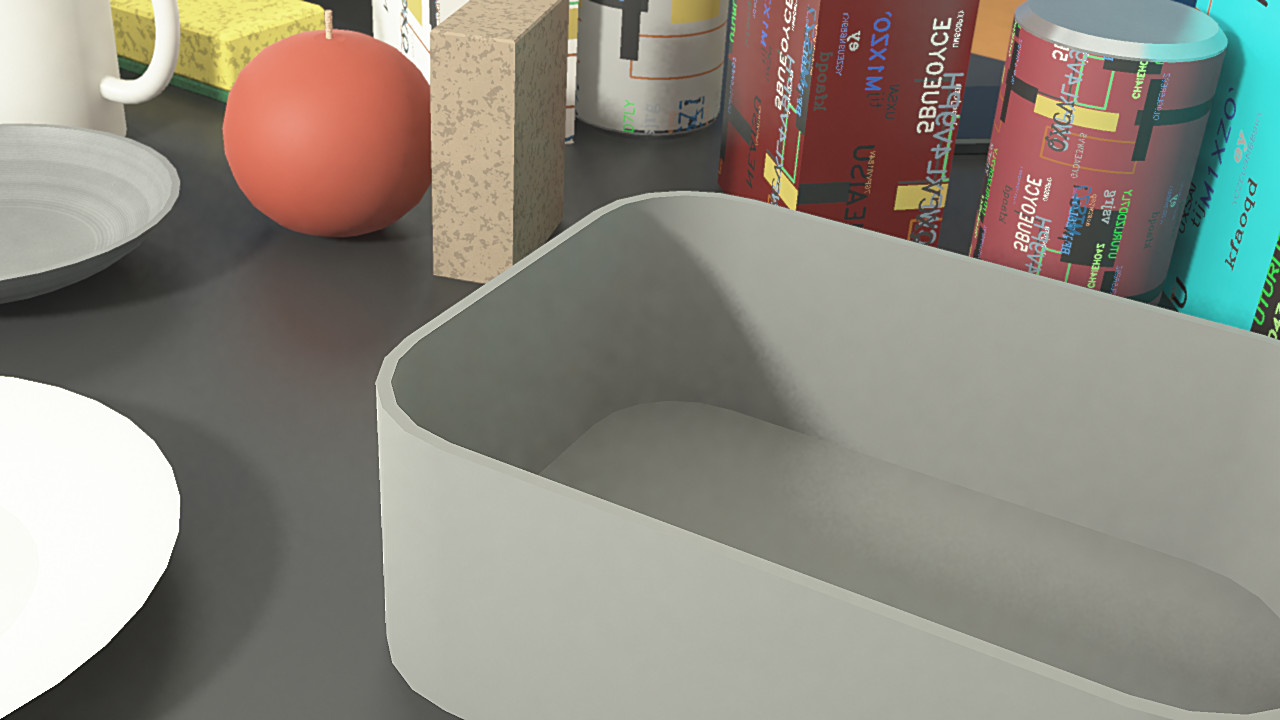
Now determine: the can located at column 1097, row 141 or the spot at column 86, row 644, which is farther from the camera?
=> The can located at column 1097, row 141, by depth.
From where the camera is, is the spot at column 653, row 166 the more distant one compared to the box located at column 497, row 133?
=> yes
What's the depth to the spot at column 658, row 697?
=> Depth: 31.8 cm.
